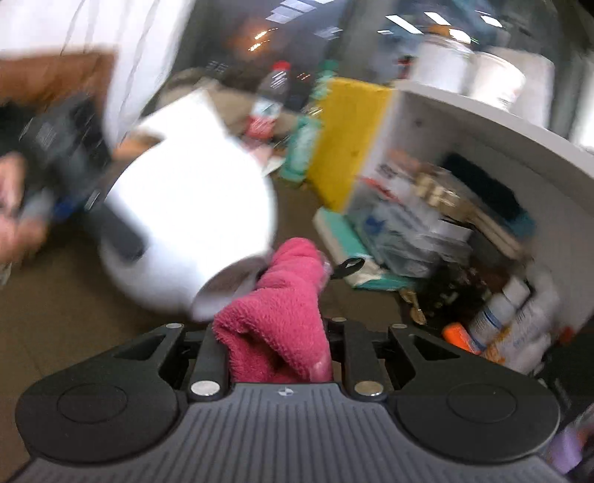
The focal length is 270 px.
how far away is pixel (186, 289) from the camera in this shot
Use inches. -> I'd say 5.5in.
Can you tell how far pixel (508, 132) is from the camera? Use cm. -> 18.2cm from the camera.
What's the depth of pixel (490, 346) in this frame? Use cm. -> About 24.2cm from the camera.
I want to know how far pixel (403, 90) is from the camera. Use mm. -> It's roughly 307mm from the lens.
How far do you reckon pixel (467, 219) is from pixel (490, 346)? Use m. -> Around 0.152m.
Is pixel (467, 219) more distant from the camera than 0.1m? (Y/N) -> Y.
